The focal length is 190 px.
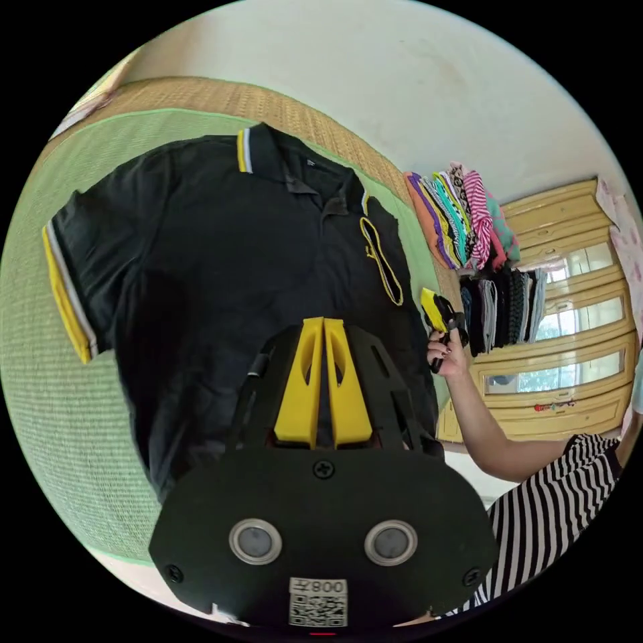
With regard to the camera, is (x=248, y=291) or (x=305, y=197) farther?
(x=305, y=197)

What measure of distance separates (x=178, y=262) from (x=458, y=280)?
3.658 feet

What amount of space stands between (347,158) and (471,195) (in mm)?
458

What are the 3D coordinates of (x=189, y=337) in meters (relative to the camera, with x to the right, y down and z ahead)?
(-0.122, 0.009, 0.143)

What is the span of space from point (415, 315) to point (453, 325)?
102 mm

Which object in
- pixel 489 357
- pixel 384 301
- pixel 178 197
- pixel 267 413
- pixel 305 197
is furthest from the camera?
pixel 489 357

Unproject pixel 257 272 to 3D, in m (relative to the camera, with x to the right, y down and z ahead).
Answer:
(-0.075, -0.060, 0.193)

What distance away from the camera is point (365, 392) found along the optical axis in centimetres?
7.7

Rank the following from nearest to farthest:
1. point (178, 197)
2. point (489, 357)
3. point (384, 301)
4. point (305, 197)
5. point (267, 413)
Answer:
point (267, 413) < point (178, 197) < point (305, 197) < point (384, 301) < point (489, 357)

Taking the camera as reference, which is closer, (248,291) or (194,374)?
(194,374)

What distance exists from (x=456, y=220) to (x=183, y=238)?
75.7cm

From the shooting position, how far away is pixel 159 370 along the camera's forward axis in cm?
12.1

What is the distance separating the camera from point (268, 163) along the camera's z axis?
20.6 cm

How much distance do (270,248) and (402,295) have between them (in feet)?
0.939

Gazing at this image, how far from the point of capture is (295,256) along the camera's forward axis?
22.6 centimetres

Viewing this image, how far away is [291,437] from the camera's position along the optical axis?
6.1 centimetres

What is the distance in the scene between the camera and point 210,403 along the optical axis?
0.475 feet

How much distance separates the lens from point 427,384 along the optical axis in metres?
0.365

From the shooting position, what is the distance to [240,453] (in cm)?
4.9

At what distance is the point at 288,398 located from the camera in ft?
0.241

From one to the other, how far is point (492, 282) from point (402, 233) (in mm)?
694

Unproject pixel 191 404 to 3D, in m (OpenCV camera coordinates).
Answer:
(-0.119, 0.069, 0.134)

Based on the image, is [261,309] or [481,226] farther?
[481,226]
